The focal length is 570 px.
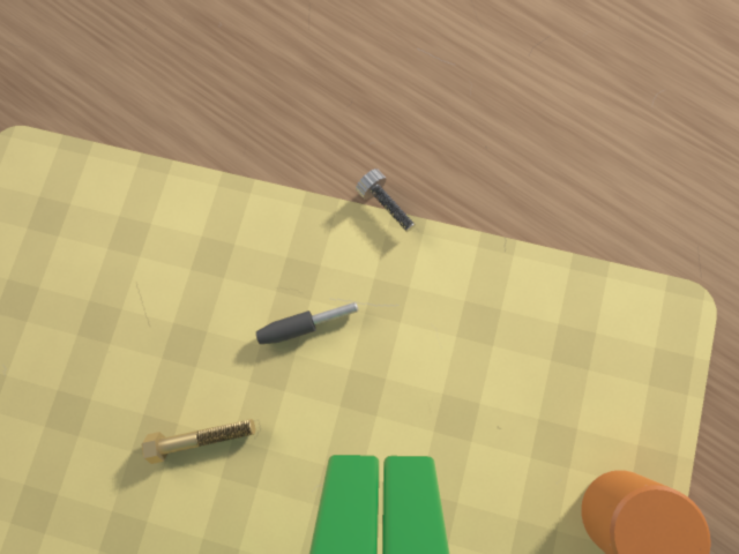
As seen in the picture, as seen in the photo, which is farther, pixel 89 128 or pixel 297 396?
pixel 89 128

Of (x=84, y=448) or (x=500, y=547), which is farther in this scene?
(x=84, y=448)

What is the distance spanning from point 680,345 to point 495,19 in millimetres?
152

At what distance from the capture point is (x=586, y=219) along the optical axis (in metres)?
0.22

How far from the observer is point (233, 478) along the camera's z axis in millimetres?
212

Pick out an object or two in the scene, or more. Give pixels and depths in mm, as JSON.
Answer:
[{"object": "bolt", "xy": [191, 440], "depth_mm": 208}, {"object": "plug", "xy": [300, 324], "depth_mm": 212}, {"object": "cylinder", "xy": [642, 517], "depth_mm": 166}]

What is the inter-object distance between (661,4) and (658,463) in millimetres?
185

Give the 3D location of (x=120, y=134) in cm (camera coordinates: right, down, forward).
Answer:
(-10.5, -6.0, 24.4)

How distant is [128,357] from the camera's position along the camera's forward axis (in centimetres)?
22.4

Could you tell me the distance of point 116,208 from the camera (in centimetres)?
23.7

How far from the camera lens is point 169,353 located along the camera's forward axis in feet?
0.73

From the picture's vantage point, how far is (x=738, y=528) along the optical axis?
0.634ft

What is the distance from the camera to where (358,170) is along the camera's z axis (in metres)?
0.23

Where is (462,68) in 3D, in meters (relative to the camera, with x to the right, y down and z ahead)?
(0.039, -0.087, 0.235)

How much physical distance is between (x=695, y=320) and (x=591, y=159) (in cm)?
7.3

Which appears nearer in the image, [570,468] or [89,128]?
[570,468]

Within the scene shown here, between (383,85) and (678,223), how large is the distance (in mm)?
130

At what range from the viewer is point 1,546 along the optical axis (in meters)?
0.21
